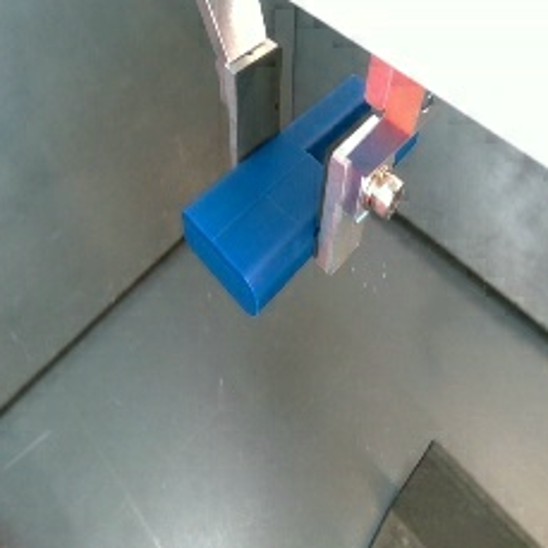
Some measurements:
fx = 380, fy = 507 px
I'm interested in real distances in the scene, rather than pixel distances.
Input: How far is the spot at <144, 80> to the spot at <343, 441>?
Output: 235 mm.
Input: From where the camera is, is the spot at <132, 254> the more distant one compared to the spot at <343, 441>?
Output: Yes.
Input: Need depth of the spot at <10, 163> from the camera.
Output: 230 mm.
Input: Which is further off, the spot at <197, 120> or the spot at <525, 475>?
Output: The spot at <197, 120>.
Input: So how far is the spot at <446, 424> from the spot at <10, 163>?
Output: 304 mm.
Input: i need the depth for the spot at <144, 80>
Output: 272 mm.
Input: What's the as-the-crow-flies distance from the spot at <525, 475> to the spot at <197, 120>?
Output: 292 mm.
